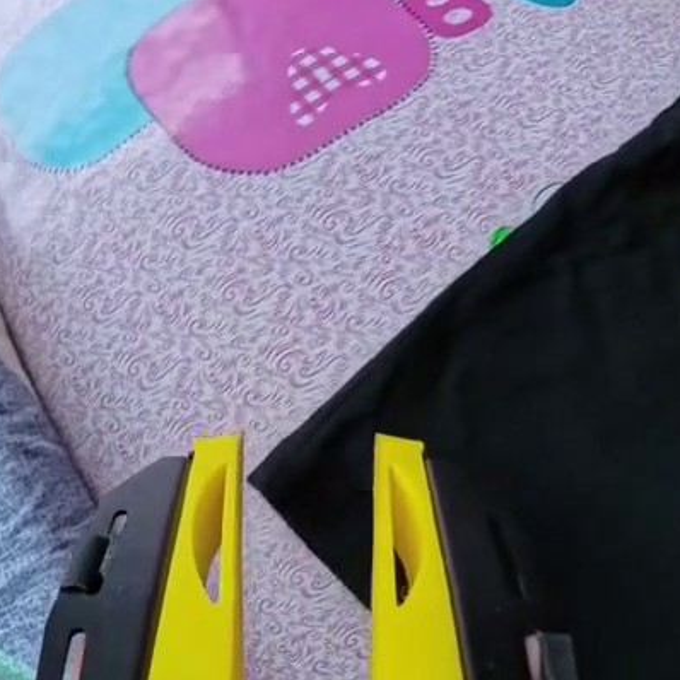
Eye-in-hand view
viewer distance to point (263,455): 22.1 cm.
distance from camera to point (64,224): 24.0 cm.
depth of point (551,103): 24.0 cm.
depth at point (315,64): 24.7 cm.
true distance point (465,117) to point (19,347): 26.8 cm.
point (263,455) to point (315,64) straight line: 21.0 cm.
